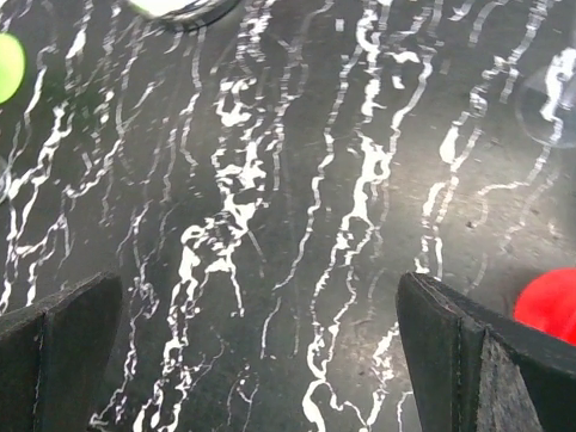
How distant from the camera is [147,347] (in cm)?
42.6

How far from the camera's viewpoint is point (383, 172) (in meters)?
0.367

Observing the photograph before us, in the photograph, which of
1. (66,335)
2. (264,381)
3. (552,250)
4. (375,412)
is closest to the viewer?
(66,335)

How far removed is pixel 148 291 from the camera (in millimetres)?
428

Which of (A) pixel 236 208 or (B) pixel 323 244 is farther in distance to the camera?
(A) pixel 236 208

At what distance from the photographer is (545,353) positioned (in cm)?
7.9

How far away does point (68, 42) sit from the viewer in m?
0.471

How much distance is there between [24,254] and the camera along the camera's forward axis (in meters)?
0.477

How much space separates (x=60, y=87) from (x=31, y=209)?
12.7 centimetres

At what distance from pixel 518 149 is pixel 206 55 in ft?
0.884

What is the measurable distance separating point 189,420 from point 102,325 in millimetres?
321

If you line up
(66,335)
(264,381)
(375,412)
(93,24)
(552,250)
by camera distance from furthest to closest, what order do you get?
(93,24)
(264,381)
(375,412)
(552,250)
(66,335)

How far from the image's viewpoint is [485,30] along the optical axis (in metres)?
0.348

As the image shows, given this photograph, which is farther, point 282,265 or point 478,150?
point 282,265

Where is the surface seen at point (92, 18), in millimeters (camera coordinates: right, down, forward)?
(-193, -195, 463)

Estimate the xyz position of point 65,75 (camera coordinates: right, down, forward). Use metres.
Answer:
(-0.224, -0.141, 0.470)

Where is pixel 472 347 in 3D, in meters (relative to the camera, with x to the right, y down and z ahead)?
(0.038, 0.027, 0.095)

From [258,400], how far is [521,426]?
34.2 centimetres

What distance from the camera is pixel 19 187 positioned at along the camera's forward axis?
19.00 inches

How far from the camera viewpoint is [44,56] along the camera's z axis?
480 millimetres

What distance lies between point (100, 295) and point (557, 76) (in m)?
0.338

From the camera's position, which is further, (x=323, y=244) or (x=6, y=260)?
(x=6, y=260)

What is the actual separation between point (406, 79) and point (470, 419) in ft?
1.021
